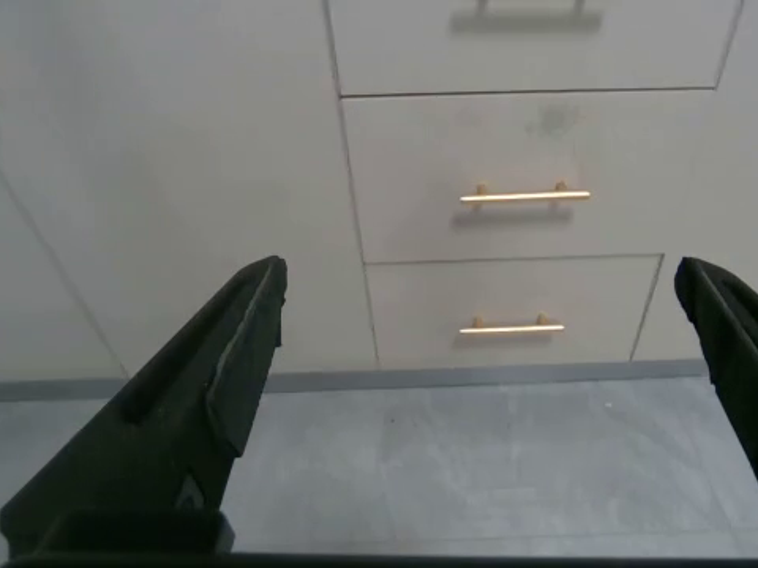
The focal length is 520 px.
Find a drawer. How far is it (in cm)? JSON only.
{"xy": [586, 292], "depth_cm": 72.4}
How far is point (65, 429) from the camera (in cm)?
87.1
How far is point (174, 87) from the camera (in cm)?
52.9
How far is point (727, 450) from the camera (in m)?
0.824
